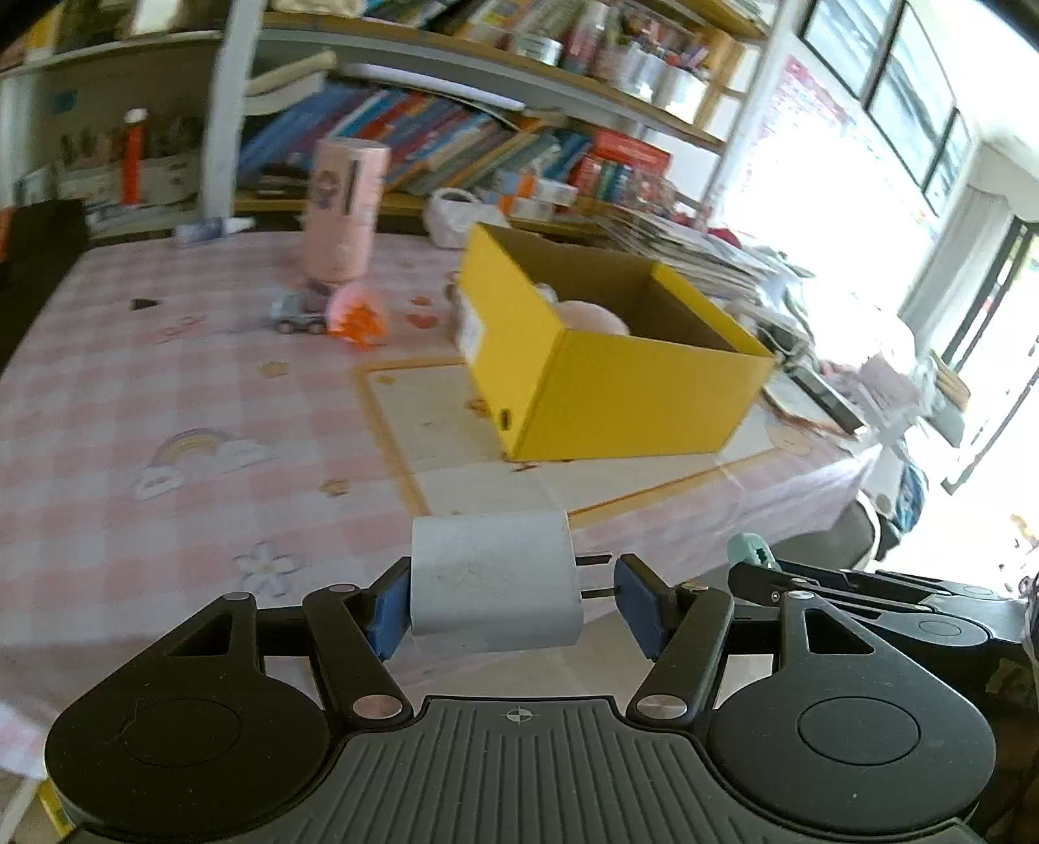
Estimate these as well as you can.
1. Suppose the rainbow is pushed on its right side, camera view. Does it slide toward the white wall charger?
No
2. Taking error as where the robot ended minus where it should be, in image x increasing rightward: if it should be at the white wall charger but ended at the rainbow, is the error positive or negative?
Negative
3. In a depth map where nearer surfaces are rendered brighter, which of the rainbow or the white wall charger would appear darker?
The rainbow
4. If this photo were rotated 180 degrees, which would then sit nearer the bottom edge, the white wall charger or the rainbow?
The rainbow
